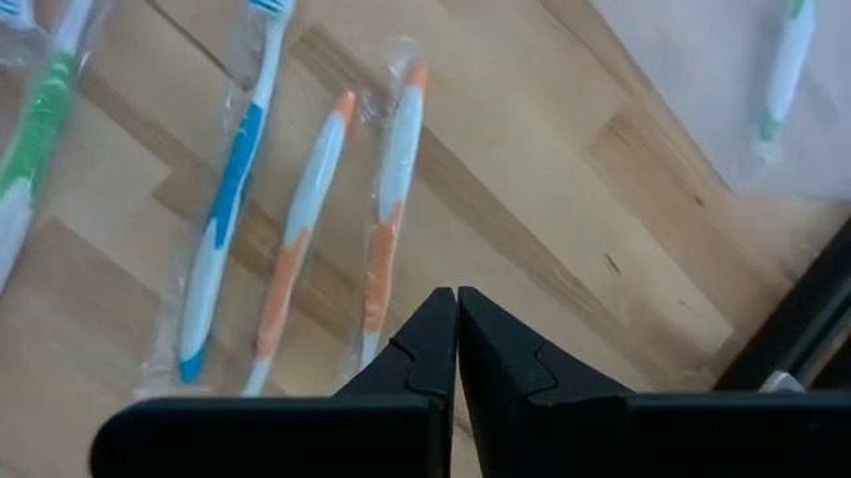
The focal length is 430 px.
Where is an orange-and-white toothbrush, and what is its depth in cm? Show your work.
Pixel: (403, 141)
Endpoints: (360, 365), (416, 65)
Apparent size = sqrt((416 - 360)**2 + (365 - 65)**2) = 305 px
Real size ~ 13.8 cm
Distance = focal length * real size / apparent size = 430 * 13.8 / 305 = 19.5 cm
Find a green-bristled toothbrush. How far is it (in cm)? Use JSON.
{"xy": [51, 90], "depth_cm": 16.3}
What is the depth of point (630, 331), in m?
0.224
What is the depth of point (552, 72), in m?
0.204
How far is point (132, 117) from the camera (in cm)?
17.2
